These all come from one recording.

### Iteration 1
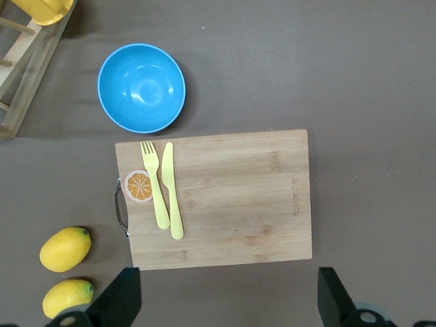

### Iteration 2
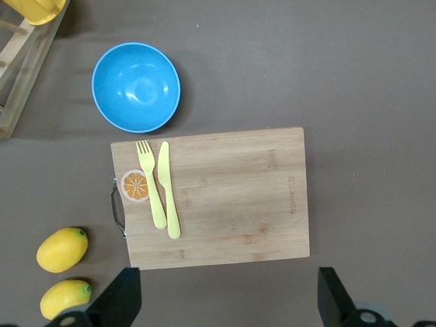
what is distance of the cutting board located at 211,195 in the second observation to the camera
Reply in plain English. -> The cutting board located at 211,195 in the second observation lies at roughly 52.8 centimeters from the camera.
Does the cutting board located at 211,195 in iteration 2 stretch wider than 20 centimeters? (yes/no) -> Yes
